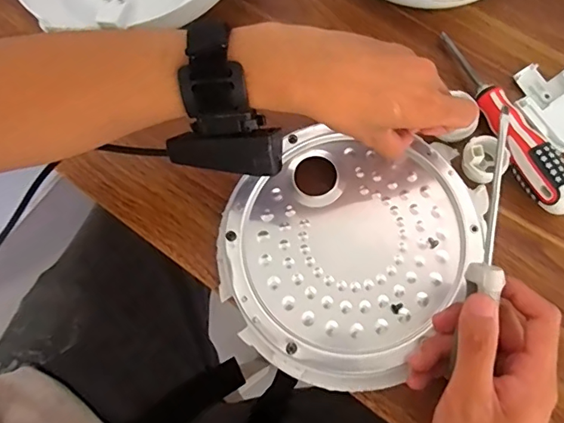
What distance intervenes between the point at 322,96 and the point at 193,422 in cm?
36.3

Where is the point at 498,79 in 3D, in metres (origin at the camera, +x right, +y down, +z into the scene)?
(0.192, -0.117, 0.391)

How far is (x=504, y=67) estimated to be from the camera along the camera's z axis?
0.394 m

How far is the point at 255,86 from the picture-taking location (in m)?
0.263

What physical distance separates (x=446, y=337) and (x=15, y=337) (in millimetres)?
444

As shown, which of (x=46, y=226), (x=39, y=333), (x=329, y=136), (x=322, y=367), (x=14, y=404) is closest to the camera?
(x=322, y=367)

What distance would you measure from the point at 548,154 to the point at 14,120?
0.345 metres

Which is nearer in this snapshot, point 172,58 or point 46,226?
point 172,58

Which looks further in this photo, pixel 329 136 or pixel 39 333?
pixel 39 333

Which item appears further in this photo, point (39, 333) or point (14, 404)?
point (39, 333)

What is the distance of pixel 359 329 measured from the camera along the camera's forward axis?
0.331m

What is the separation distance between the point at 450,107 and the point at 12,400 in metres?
0.449

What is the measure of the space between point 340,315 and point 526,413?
12.8cm

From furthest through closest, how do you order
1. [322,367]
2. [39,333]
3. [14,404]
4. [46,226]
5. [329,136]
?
[46,226] → [39,333] → [14,404] → [329,136] → [322,367]

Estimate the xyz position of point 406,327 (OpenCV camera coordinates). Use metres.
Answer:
(0.087, 0.079, 0.330)

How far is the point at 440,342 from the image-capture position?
303mm

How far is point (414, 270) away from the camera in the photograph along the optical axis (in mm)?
339

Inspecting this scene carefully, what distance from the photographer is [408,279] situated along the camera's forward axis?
0.338 m

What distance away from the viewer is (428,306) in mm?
331

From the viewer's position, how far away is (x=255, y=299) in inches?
13.40

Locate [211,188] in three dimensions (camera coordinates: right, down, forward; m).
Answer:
(-0.055, -0.020, 0.389)

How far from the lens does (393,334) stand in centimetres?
33.1

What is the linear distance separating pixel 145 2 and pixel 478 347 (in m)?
0.373
